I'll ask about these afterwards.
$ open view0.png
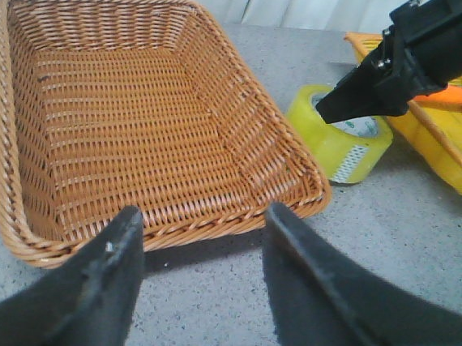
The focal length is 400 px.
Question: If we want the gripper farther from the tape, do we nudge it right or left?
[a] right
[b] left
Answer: b

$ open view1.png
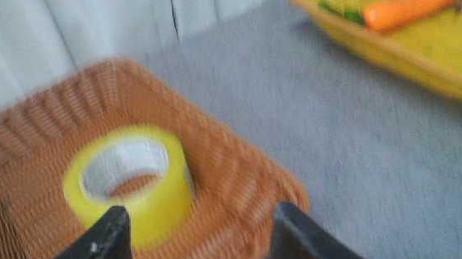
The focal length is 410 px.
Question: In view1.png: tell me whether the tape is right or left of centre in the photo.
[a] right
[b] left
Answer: b

